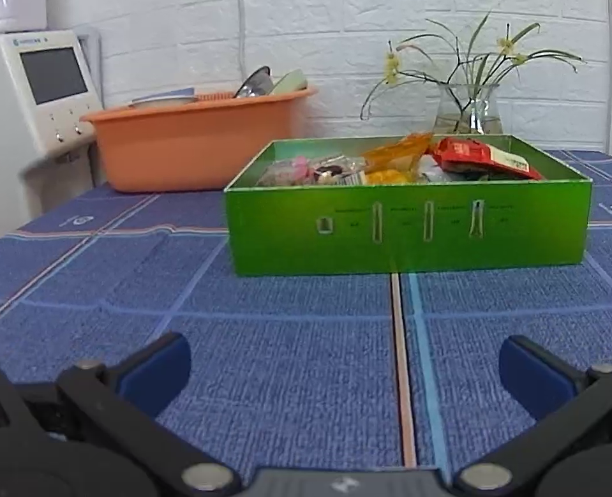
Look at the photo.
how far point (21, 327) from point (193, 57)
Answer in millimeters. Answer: Approximately 626 mm.
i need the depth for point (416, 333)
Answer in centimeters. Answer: 27.4 cm from the camera.
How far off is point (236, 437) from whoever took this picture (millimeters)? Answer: That's 206 mm.
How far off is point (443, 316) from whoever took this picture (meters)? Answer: Its depth is about 0.289 m.
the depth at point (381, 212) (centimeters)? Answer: It's roughly 32.9 cm from the lens.
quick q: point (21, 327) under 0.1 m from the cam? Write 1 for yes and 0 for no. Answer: 0
